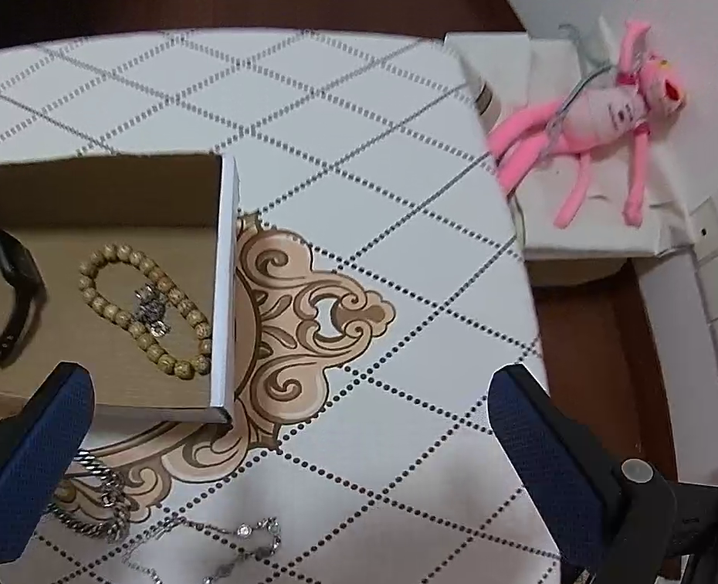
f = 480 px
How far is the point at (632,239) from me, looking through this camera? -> Somewhere near 0.642 m.
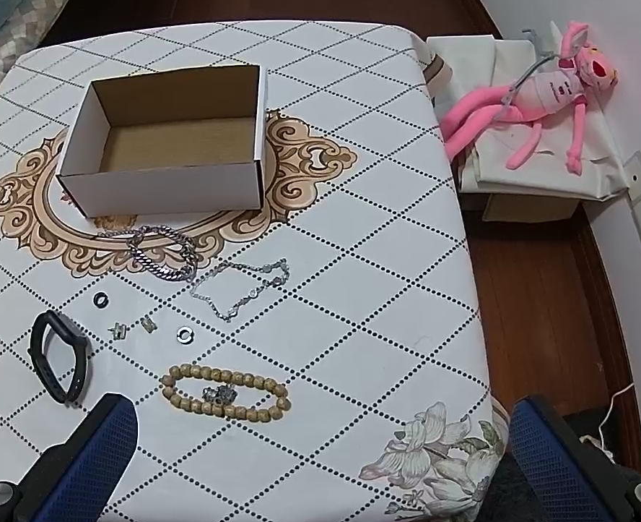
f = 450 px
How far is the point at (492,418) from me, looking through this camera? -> Somewhere near 0.332 m.
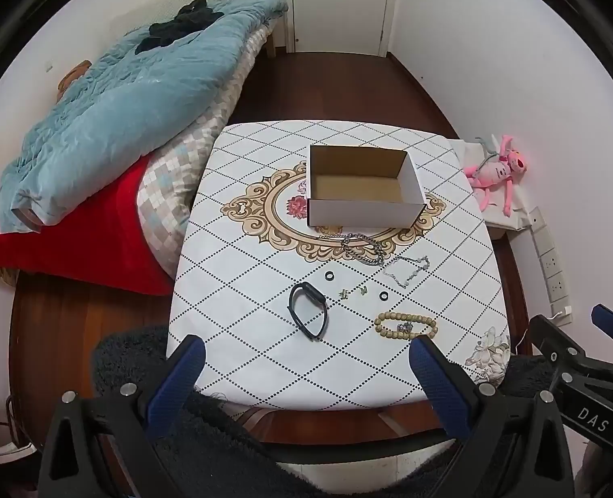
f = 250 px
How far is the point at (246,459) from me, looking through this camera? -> Somewhere near 0.209 m.
